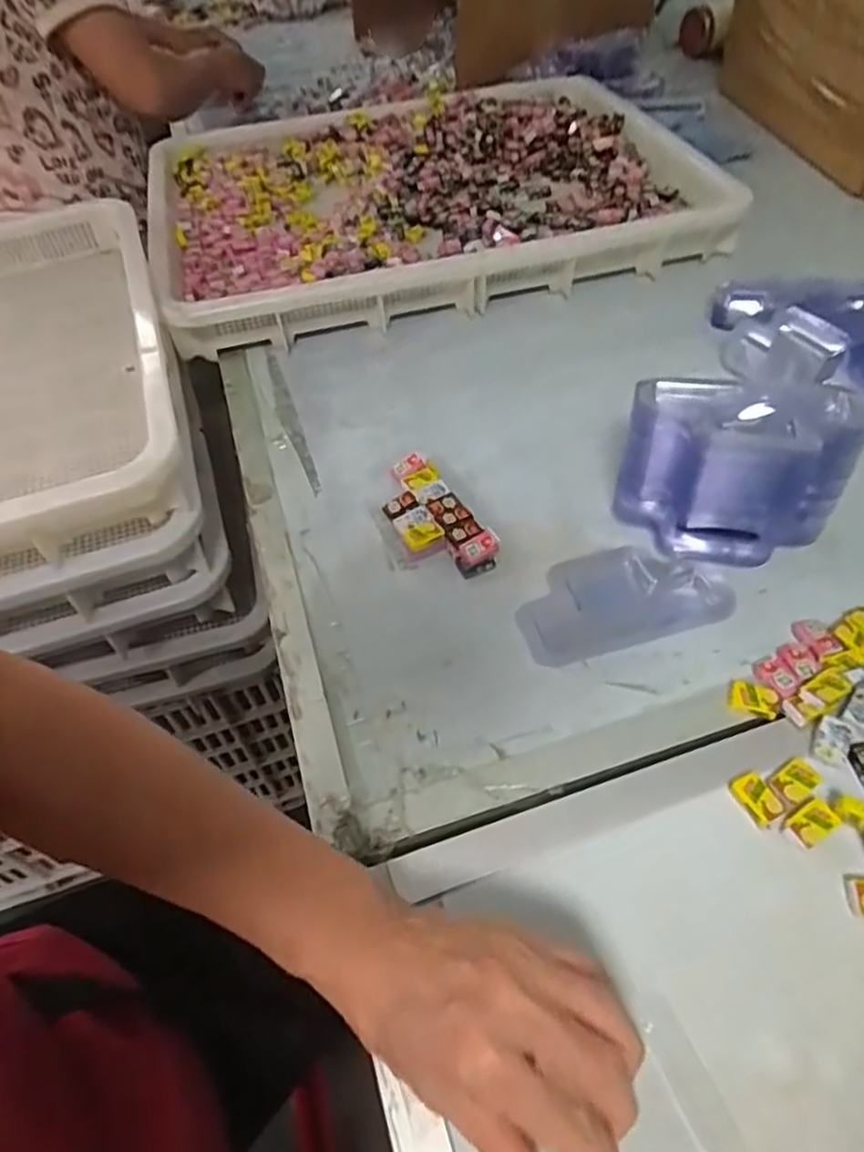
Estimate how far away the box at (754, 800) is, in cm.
37.2
